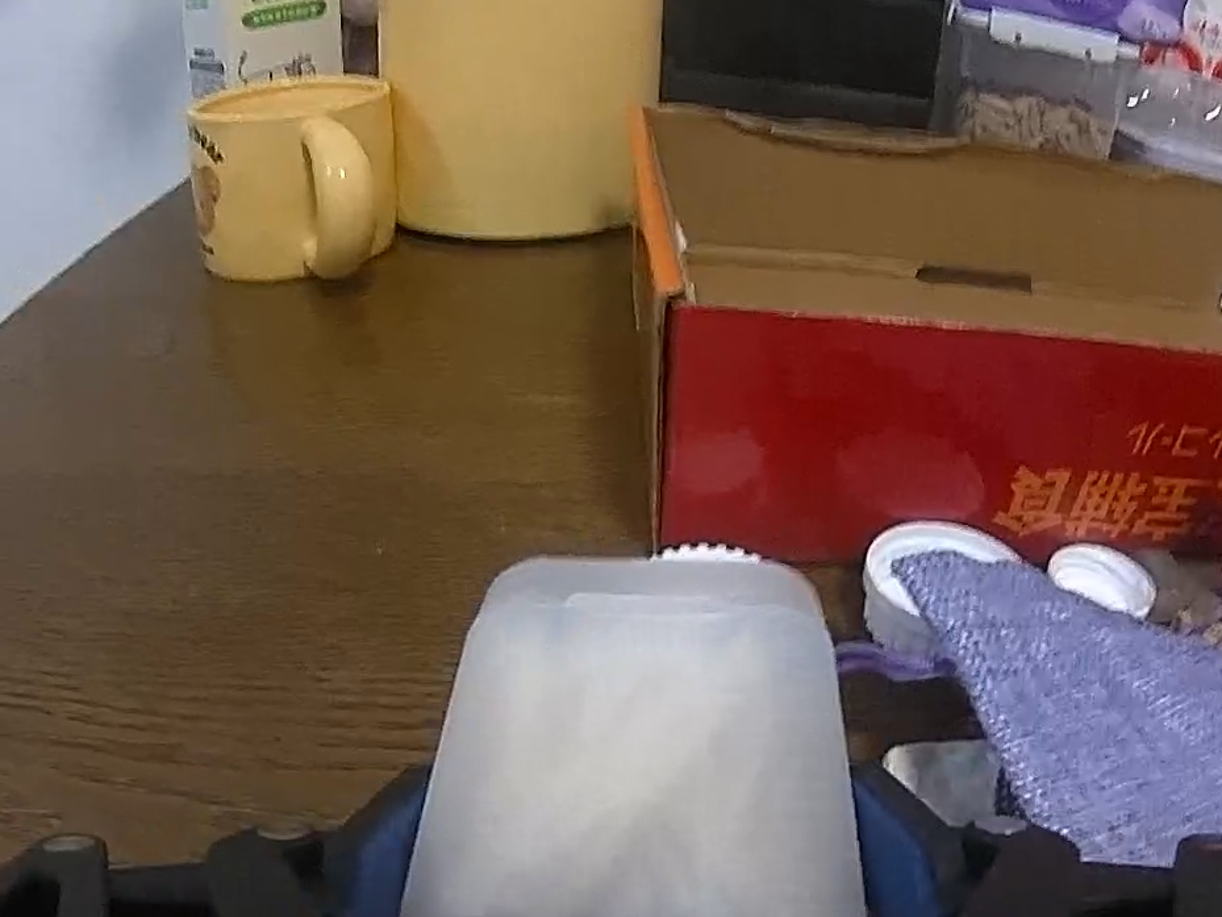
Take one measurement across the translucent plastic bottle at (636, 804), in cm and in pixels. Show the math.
Real span ≈ 5.6 cm
Endpoints: (424, 804), (851, 804)
Apparent span = 851 - 424 = 427 px
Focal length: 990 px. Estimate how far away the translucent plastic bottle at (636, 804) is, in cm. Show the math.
Depth = focal length · real span / apparent span = 990 · 5.6 / 427 = 13.0 cm
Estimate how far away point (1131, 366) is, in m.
0.212
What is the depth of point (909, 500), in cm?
23.7
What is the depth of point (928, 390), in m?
0.217
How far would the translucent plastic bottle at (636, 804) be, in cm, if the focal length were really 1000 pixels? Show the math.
Depth = focal length · real span / apparent span = 1000 · 5.6 / 427 = 13.1 cm
